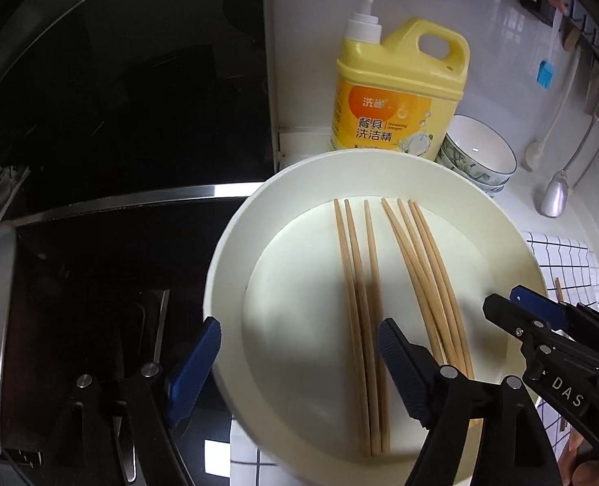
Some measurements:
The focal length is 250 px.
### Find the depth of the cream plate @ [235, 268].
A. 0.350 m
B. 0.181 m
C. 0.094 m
B

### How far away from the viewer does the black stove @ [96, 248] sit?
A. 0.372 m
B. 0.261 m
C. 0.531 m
B

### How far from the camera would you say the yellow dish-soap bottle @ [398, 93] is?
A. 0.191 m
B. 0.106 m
A

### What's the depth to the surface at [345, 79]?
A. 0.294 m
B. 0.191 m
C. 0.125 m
B

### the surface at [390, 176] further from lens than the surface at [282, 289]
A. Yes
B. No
A

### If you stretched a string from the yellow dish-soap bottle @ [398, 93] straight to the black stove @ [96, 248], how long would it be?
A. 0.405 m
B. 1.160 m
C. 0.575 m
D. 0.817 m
A

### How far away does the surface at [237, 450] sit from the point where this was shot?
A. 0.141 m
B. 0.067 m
A

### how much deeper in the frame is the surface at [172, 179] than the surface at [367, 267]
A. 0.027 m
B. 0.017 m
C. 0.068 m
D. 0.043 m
C

